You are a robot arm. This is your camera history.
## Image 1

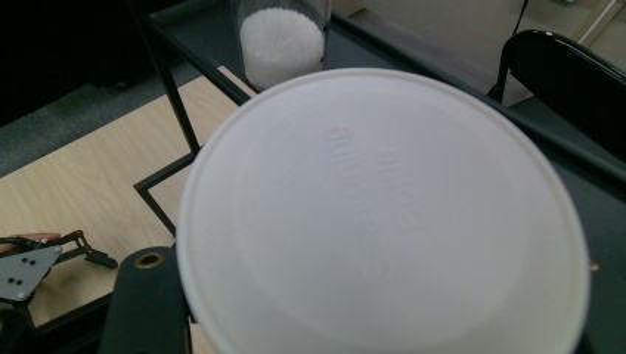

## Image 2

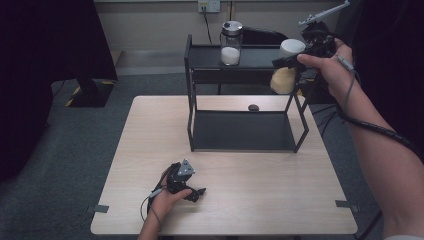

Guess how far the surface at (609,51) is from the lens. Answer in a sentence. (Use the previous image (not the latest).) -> Measured from the camera, the surface at (609,51) is 121 centimeters away.
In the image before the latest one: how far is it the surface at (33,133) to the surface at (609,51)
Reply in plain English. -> Straight-line distance, the surface at (33,133) to the surface at (609,51): 224 centimeters.
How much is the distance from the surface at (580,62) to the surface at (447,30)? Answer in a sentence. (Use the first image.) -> The surface at (447,30) lies at a distance from the surface at (580,62) of about 103 centimeters.
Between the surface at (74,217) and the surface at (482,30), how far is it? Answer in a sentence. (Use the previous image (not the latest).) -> The distance of the surface at (482,30) from the surface at (74,217) is about 166 centimeters.
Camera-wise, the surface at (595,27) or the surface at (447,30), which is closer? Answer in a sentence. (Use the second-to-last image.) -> Out of the surface at (595,27) and the surface at (447,30), closest to the camera is the surface at (595,27).
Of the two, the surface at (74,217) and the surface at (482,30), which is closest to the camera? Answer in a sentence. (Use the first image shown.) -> Weighing the surface at (74,217) against the surface at (482,30) for camera distance, the nearer is the surface at (74,217).
